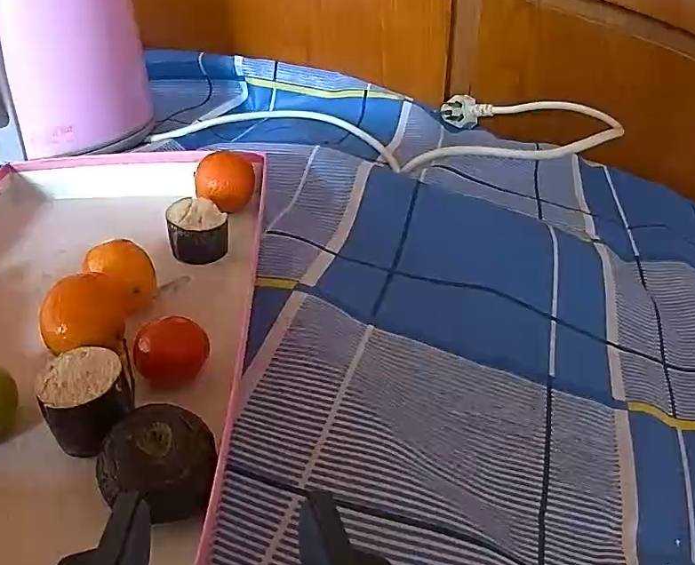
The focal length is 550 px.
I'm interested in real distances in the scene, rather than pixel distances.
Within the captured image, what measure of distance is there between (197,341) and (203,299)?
55 mm

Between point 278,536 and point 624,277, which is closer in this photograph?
point 278,536

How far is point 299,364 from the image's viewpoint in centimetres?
23.4

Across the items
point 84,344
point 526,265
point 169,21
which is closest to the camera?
point 84,344

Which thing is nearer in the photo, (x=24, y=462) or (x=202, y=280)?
(x=24, y=462)

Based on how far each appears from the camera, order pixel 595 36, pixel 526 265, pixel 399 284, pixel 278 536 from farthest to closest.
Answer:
pixel 595 36 → pixel 526 265 → pixel 399 284 → pixel 278 536

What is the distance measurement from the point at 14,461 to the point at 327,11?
47.3 centimetres

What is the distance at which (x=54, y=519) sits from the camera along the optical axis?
15.2 cm

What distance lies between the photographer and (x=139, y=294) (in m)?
0.23

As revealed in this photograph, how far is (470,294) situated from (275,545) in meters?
0.18

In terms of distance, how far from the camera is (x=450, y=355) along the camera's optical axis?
0.839ft

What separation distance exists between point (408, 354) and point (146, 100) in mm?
313

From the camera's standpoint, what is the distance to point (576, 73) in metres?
0.46

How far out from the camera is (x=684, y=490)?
0.20 meters

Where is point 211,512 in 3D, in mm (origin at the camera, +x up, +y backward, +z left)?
(-63, -137, 36)

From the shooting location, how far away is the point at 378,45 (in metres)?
0.50

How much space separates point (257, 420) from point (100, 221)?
0.601 ft

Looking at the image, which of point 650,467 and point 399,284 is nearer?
point 650,467

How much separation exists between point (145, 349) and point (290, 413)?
6.2 cm

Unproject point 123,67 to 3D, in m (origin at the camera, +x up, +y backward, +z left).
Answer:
(0.174, -0.380, 0.165)

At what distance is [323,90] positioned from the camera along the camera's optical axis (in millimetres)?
519

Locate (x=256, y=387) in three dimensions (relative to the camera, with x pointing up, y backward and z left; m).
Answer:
(-0.043, -0.220, 0.037)

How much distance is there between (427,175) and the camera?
0.41m
